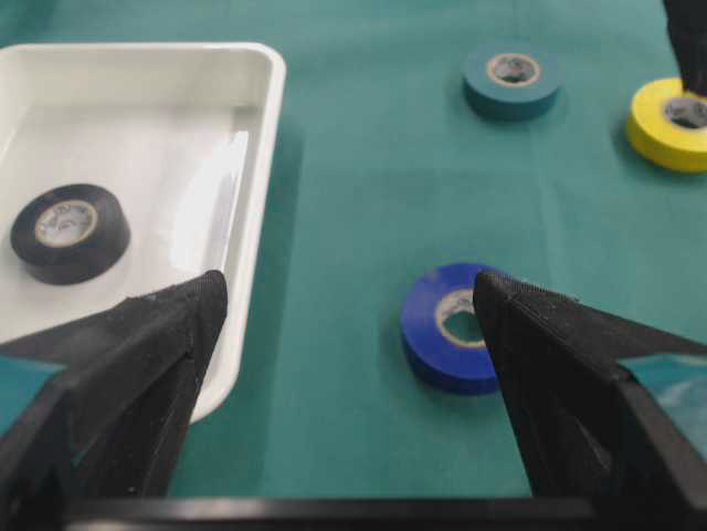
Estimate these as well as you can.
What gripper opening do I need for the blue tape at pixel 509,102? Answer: About 2.6 inches
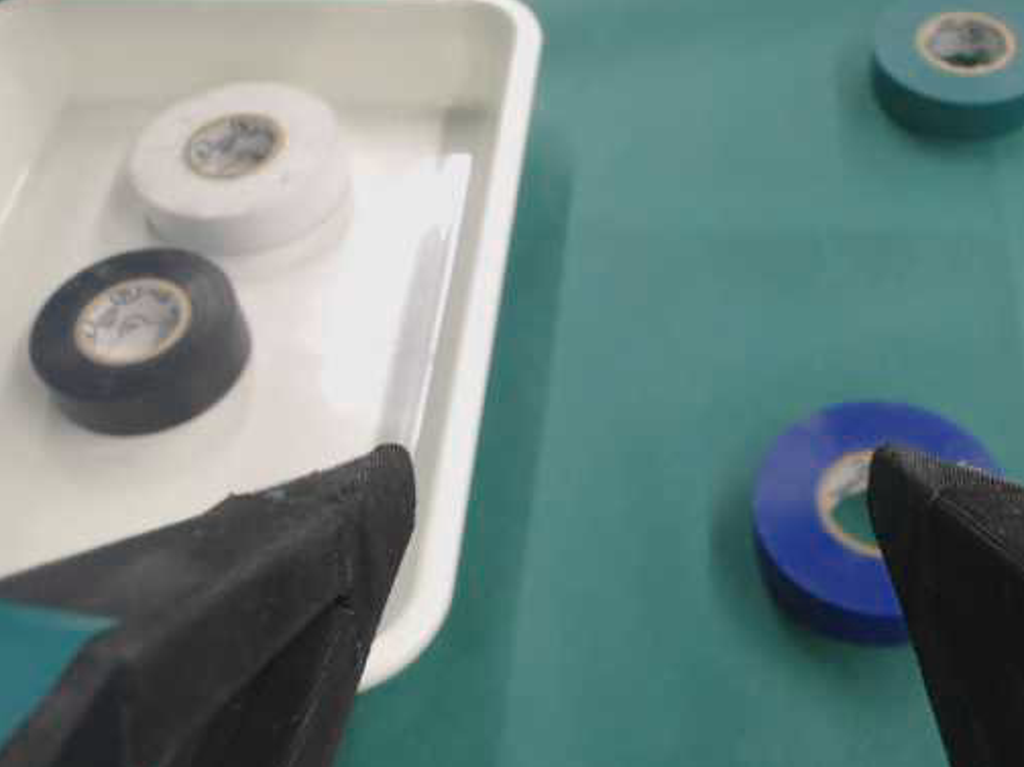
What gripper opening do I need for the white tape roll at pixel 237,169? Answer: About 3.0 inches
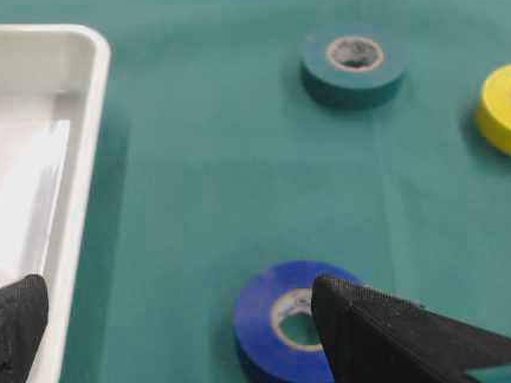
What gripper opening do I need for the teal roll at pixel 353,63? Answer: About 2.7 inches
